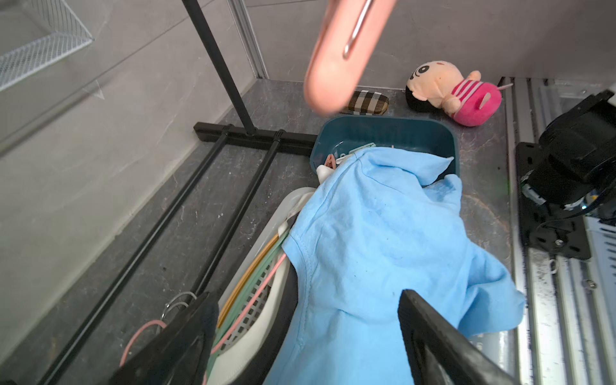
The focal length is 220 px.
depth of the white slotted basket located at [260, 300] That's 24.6 centimetres.
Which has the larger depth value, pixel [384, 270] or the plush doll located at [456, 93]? Looks like the plush doll located at [456, 93].
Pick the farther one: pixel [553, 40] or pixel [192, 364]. Pixel [553, 40], by depth.
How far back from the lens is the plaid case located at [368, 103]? The plaid case located at [368, 103] sits about 51.6 centimetres away.
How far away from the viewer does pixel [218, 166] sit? I'd say 54.1 centimetres.
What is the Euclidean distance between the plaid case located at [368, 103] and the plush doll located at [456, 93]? Just about 17.5 centimetres.
